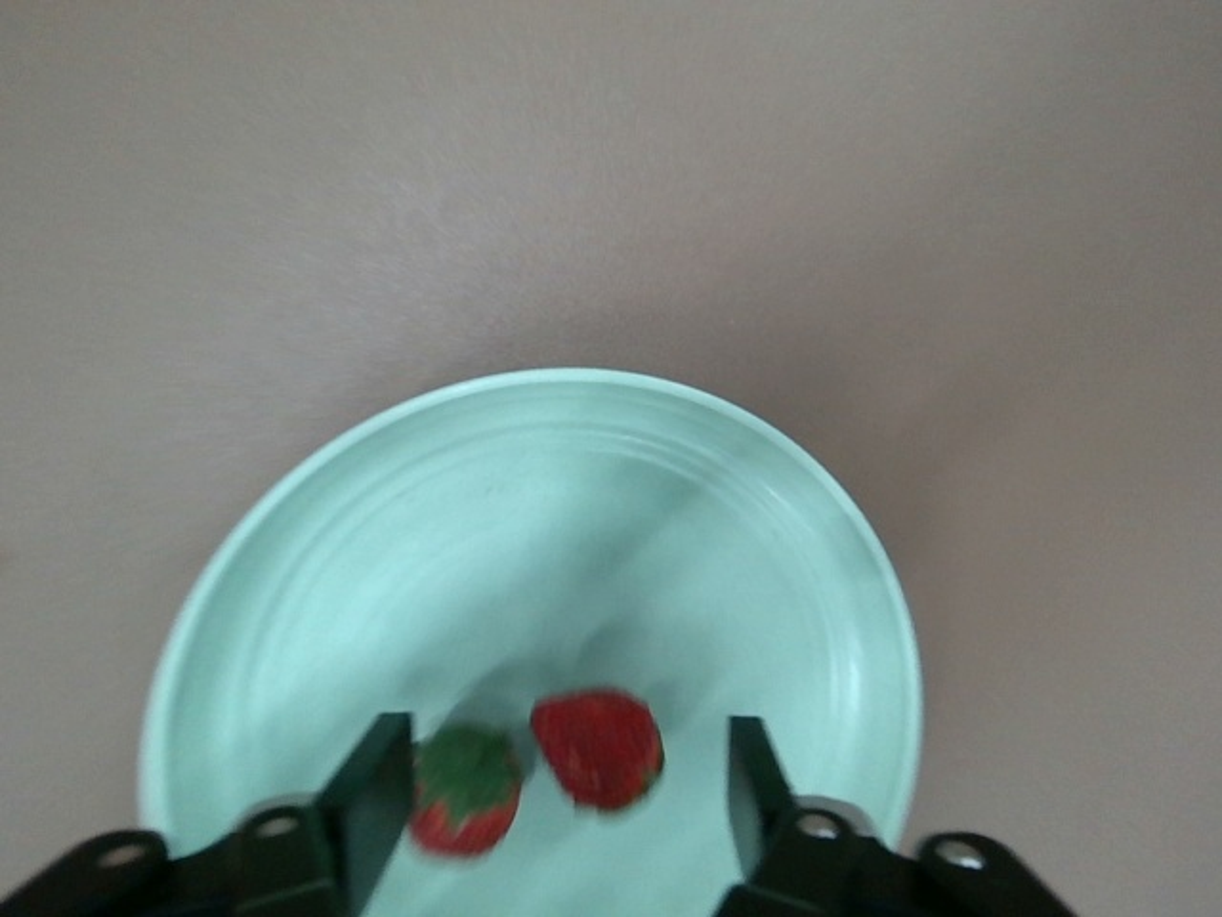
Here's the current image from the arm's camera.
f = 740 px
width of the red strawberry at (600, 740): 2.8 centimetres.
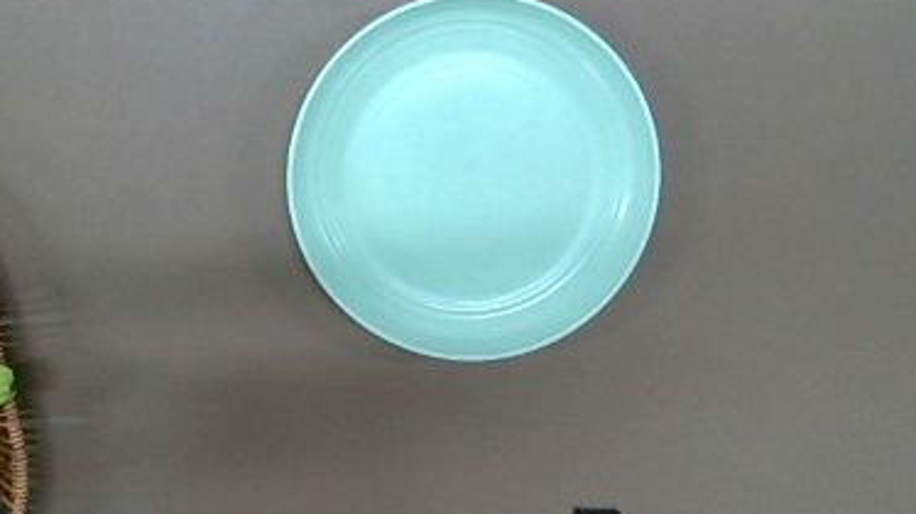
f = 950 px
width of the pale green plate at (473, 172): 19.7 centimetres.
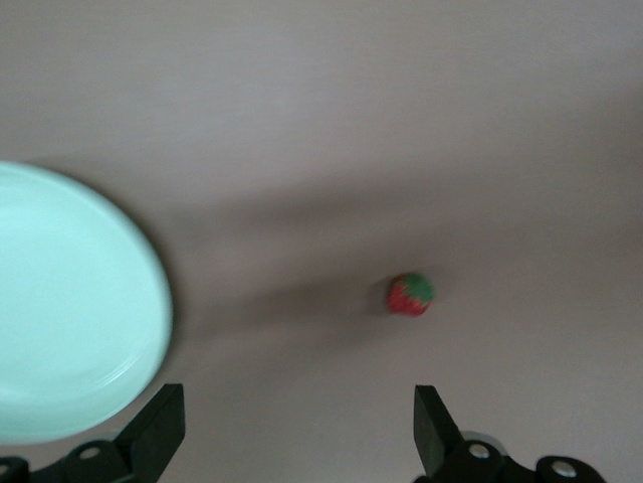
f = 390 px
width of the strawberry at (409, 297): 3.4 centimetres.
